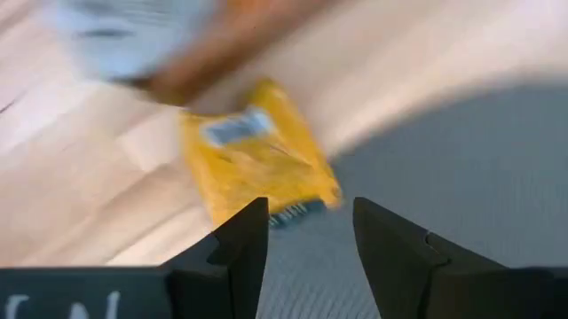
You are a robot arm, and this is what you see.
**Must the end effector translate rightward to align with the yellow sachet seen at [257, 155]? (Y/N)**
N.

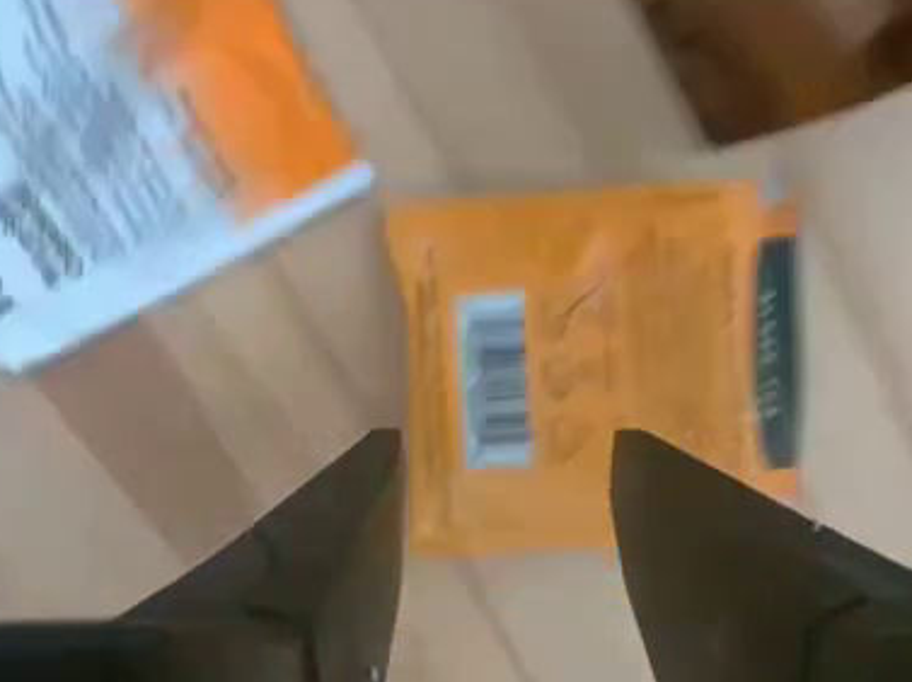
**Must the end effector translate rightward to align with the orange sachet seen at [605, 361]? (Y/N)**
Y.

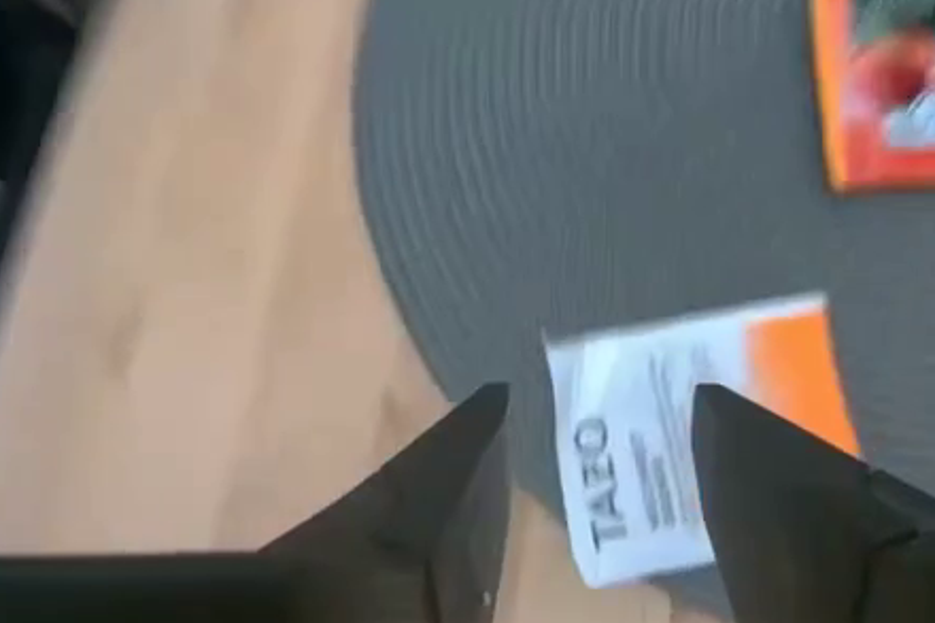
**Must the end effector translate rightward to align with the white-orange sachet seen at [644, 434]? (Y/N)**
Y.

